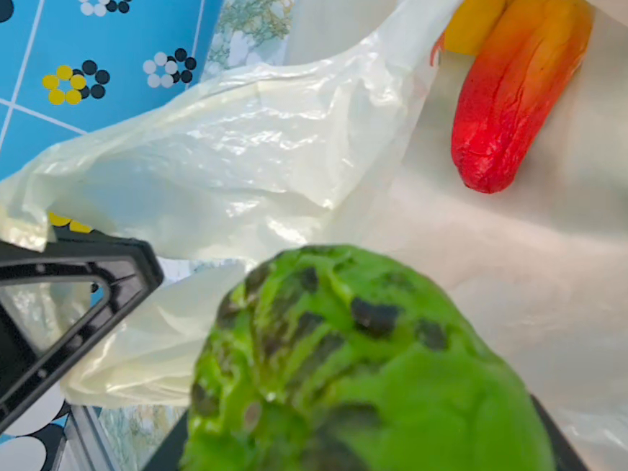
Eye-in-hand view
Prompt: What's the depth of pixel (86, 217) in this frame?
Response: The depth is 17.1 centimetres.

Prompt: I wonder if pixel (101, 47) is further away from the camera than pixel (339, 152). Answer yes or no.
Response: Yes.

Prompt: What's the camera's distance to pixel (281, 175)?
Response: It's roughly 16.7 centimetres from the lens.

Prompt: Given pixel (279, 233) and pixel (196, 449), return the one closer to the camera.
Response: Pixel (196, 449) is the nearer one.

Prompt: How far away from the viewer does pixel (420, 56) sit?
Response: 14.1 centimetres, roughly.

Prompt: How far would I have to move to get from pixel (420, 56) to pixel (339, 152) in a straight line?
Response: Somewhere around 3.9 centimetres.

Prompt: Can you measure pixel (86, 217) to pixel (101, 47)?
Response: The distance is about 52.3 centimetres.

